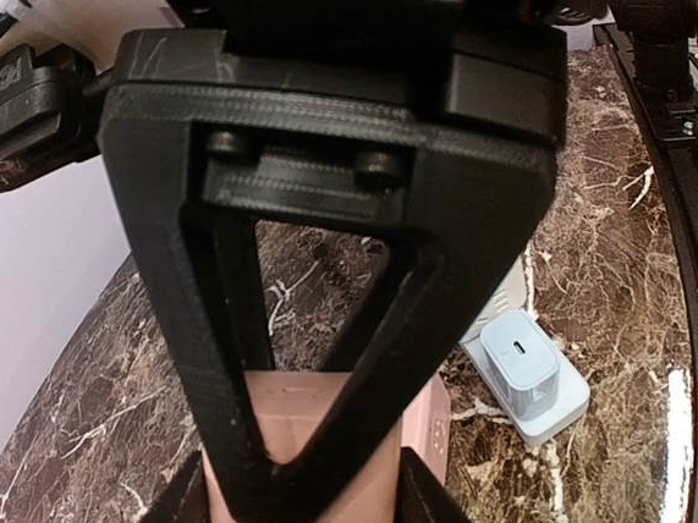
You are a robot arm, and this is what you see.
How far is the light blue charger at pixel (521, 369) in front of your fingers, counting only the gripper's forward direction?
6.7 cm
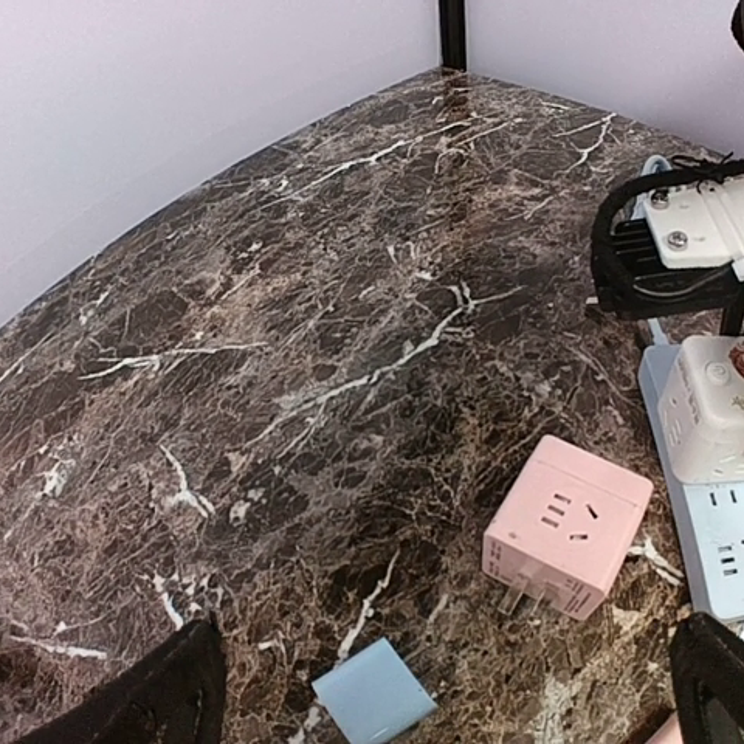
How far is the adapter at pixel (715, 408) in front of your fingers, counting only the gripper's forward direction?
13.2 cm
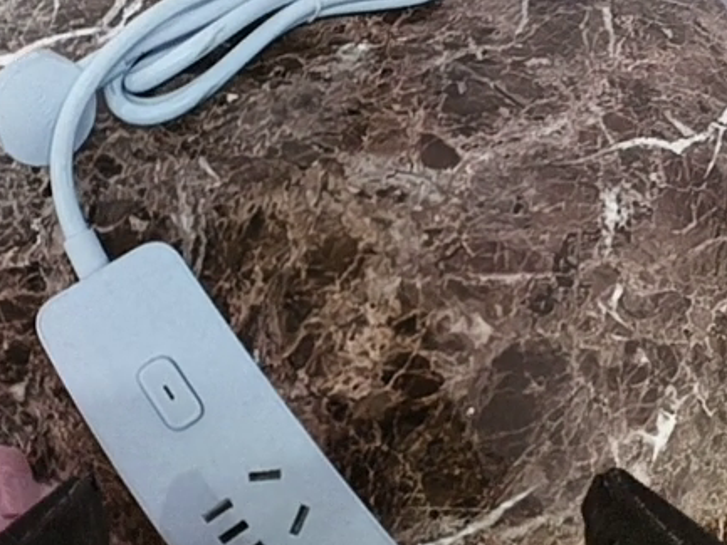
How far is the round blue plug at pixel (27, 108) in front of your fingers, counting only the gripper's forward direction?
9.5 cm
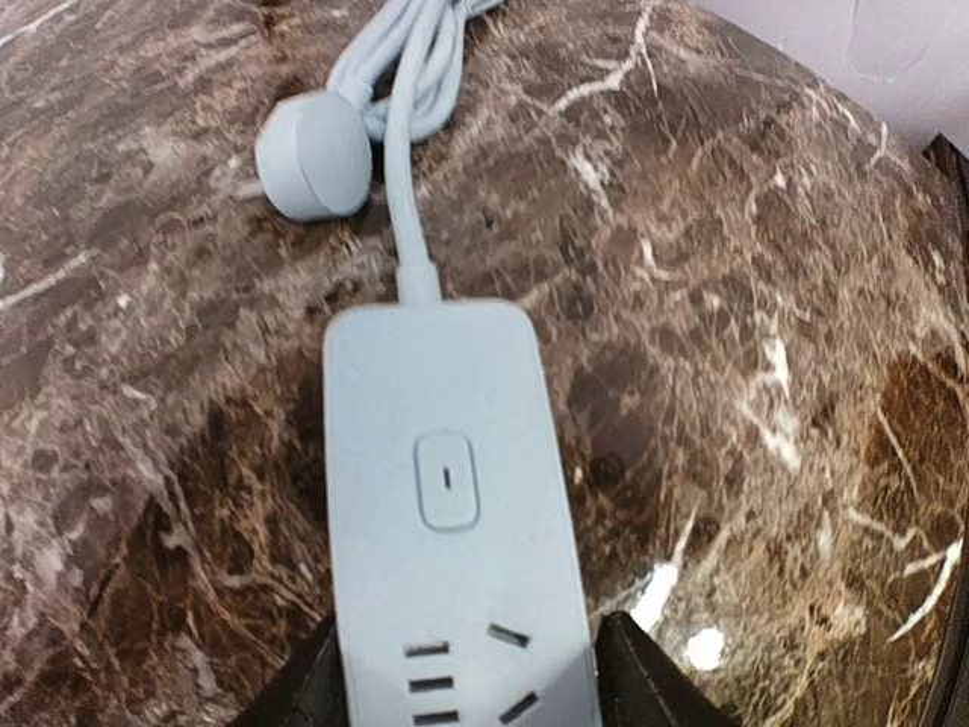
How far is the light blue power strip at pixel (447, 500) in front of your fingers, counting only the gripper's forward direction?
0.9 cm
